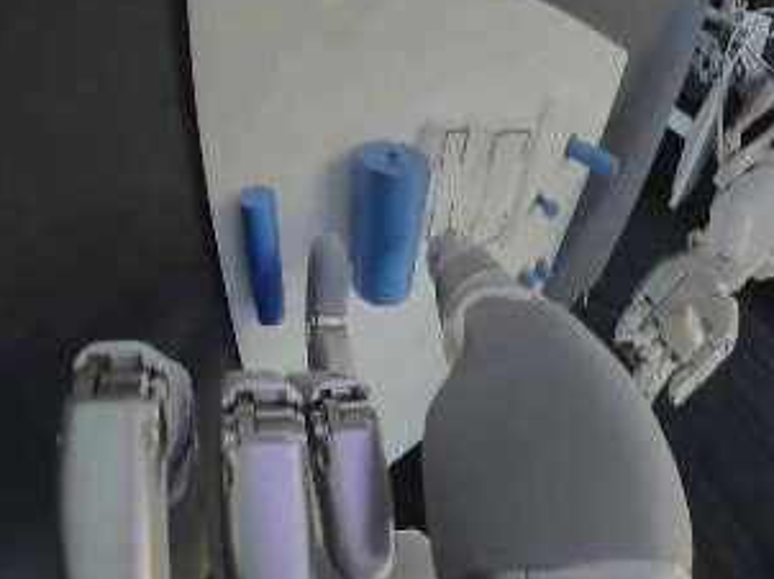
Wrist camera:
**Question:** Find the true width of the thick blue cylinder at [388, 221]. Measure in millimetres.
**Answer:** 34 millimetres

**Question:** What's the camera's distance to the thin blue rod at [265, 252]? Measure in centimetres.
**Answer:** 12.3 centimetres

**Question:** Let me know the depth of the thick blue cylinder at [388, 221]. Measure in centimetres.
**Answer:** 14.1 centimetres

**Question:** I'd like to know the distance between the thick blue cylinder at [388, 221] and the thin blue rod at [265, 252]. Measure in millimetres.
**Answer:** 52 millimetres

